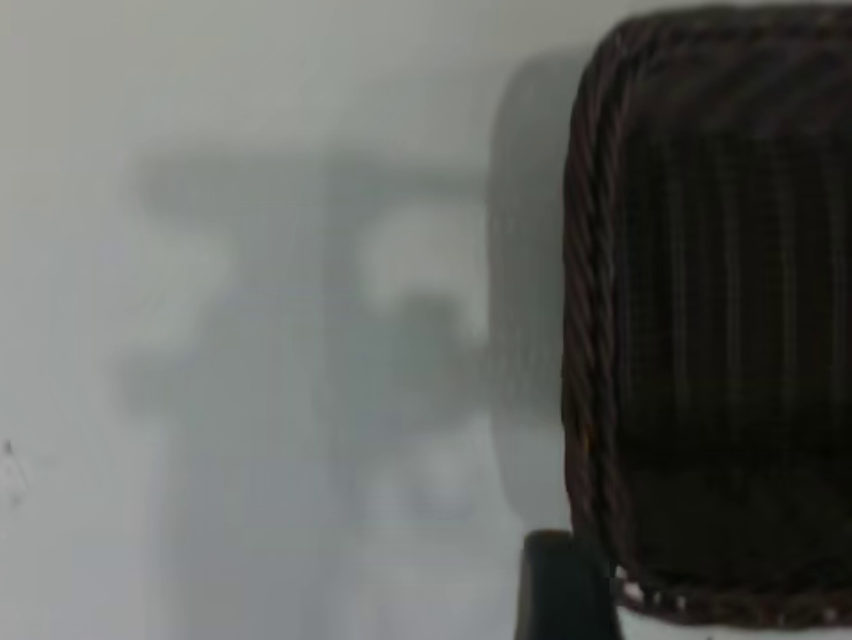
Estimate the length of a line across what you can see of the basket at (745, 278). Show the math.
Real span ≈ 18.9 cm
Opposite edges: (742, 6), (742, 624)
Span in pixels = 624 - 6 = 618 px
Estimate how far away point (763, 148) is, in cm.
42.1
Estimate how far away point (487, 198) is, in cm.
43.6
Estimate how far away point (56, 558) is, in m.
0.431
